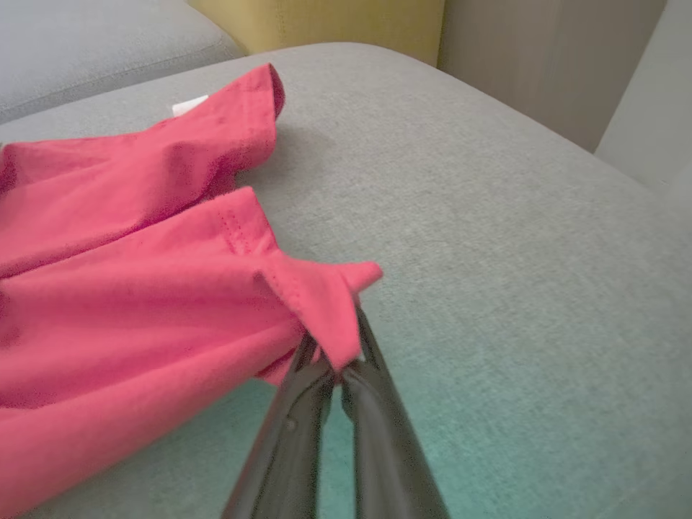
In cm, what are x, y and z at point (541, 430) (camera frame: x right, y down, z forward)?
(6.8, 6.0, 12.1)

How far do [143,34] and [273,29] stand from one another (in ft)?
0.673

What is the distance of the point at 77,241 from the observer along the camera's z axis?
0.150m

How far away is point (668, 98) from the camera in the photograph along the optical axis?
60.5 cm

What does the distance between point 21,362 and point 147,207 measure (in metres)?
0.080

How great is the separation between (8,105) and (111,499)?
600mm

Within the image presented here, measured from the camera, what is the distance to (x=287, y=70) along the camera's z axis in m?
0.330

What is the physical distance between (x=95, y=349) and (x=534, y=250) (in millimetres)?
193

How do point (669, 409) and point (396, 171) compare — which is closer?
point (669, 409)

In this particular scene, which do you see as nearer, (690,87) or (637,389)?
(637,389)

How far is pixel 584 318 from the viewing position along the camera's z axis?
0.149 meters

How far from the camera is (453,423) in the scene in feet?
0.404

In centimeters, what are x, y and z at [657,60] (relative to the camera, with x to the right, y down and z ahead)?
(50.7, -32.4, 59.6)

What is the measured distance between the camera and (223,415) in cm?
12.1

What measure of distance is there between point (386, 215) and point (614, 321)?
11.3cm

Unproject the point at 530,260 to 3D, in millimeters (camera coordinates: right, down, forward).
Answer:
(88, 1, 172)

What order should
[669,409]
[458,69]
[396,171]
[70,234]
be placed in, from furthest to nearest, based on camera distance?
[458,69], [396,171], [70,234], [669,409]

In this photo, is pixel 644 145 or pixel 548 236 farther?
pixel 644 145

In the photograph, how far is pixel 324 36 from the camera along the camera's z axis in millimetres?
547

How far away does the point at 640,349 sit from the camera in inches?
5.44

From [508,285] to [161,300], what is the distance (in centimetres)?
14.6

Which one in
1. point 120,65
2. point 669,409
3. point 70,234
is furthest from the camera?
point 120,65

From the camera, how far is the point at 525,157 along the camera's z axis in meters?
0.231
